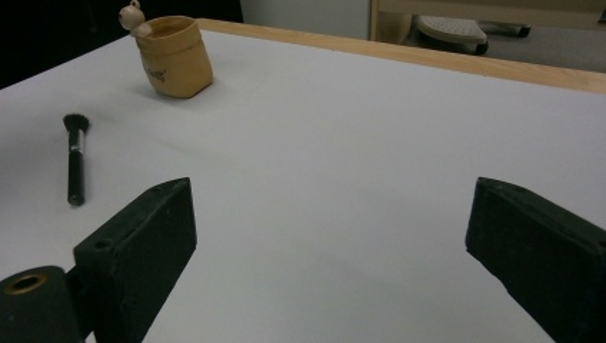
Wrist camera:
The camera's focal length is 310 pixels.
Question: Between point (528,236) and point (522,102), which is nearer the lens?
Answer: point (528,236)

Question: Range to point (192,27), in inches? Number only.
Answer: 13.9

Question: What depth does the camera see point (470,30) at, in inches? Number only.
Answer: 63.6

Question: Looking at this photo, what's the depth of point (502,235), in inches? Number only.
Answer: 3.3

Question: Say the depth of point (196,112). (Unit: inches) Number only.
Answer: 14.3

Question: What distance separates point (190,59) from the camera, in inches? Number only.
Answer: 14.4

